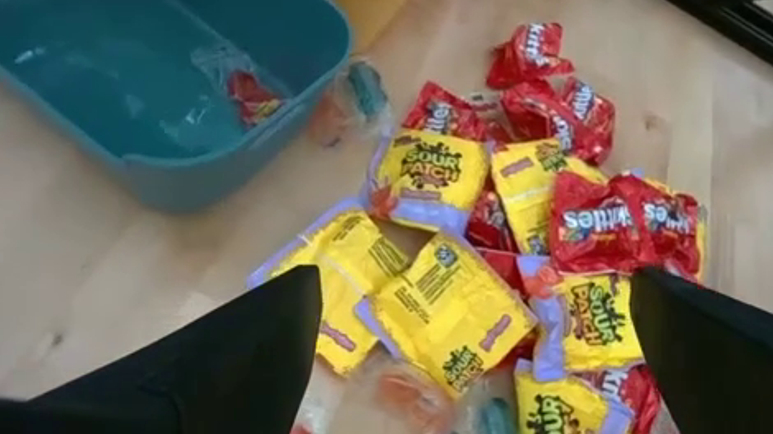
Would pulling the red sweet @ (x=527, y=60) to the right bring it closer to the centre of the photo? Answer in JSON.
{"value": "no"}

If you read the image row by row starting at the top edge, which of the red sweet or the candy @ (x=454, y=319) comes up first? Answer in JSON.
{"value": "the red sweet"}

